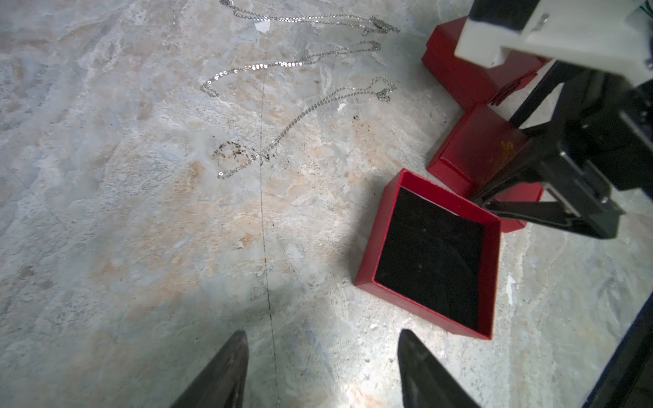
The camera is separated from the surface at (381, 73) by 9in.
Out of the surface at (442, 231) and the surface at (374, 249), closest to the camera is the surface at (374, 249).
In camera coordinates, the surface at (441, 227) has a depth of 7in.
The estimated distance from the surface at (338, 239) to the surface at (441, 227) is 3in.
